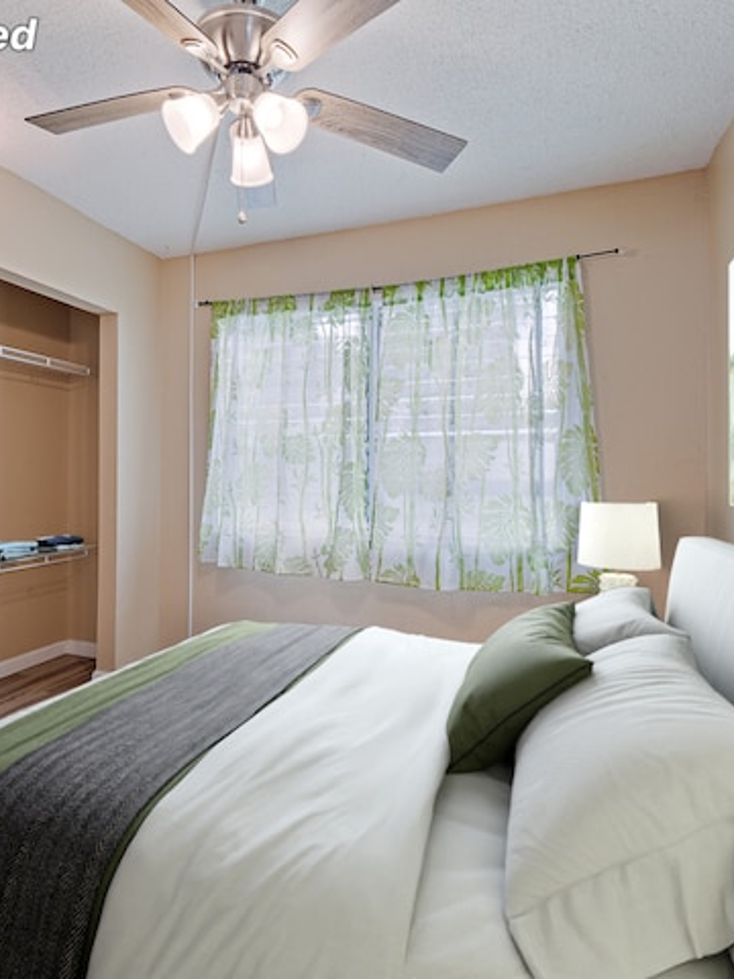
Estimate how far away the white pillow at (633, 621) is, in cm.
165.2
